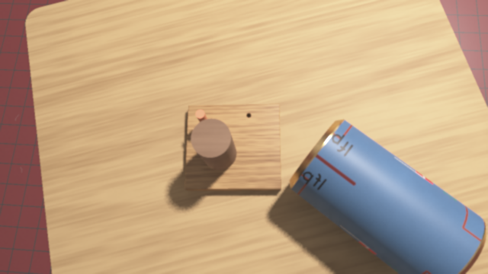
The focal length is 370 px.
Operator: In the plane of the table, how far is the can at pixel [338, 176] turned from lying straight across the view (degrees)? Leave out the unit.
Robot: 39
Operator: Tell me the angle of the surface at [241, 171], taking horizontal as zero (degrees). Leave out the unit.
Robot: 0
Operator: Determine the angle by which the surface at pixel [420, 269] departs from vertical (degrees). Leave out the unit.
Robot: 40
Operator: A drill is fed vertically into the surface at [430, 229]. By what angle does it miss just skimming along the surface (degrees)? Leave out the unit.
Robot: 85
